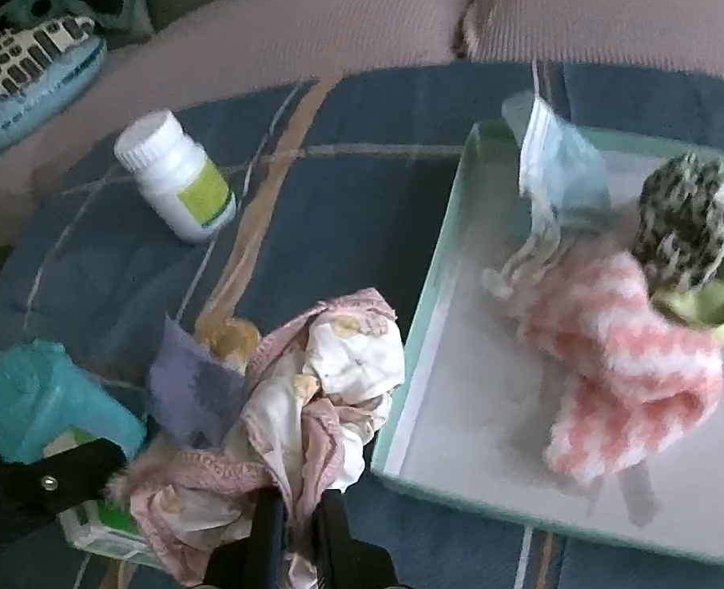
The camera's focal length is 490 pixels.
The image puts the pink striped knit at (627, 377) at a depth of 18.1 cm.
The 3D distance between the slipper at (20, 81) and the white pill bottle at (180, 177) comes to 85.9 cm.
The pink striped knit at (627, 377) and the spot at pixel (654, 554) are 7.7 cm apart.
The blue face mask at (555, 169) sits 24.6 cm from the camera.
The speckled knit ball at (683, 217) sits 18.7 cm from the camera.
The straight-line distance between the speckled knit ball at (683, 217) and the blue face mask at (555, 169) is 7.8 cm.
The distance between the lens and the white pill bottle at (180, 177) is 33.0 cm.
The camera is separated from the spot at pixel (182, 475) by 11.3 cm.
